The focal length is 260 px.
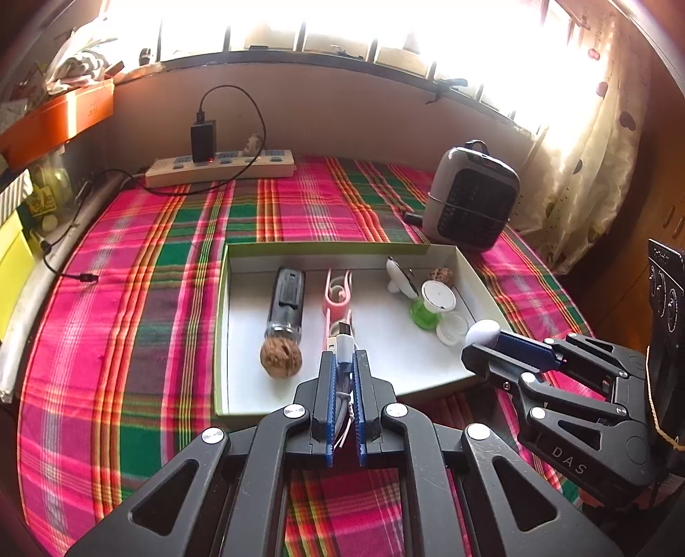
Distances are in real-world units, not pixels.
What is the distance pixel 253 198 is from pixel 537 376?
0.37 meters

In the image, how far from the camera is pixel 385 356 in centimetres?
20.7

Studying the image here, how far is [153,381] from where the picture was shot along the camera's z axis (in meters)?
0.15

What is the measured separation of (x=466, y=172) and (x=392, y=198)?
163mm

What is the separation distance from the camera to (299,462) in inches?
2.57

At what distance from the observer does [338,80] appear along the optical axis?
382 millimetres

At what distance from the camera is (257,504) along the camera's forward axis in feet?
0.14

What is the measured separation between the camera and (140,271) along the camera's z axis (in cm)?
21.4

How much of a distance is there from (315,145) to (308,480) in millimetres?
539

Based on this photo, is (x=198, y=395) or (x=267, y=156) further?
(x=267, y=156)

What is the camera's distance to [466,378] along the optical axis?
0.17 m

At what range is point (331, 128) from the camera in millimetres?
458

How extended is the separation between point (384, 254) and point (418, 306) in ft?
0.21

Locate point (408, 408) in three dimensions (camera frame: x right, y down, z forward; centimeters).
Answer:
(2.2, 3.9, 7.9)

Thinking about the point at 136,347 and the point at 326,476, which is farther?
the point at 136,347

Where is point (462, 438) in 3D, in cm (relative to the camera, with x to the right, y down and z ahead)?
(3.7, 4.5, 6.6)

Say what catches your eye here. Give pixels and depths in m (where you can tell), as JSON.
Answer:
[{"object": "walnut", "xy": [281, 358], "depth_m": 0.164}, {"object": "white cap", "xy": [433, 300], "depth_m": 0.215}, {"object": "power strip", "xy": [221, 167], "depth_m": 0.349}, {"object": "black gadget", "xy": [287, 300], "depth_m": 0.197}, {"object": "white USB cable", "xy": [345, 343]}, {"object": "curtain", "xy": [600, 163]}]

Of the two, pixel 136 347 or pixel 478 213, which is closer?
pixel 136 347
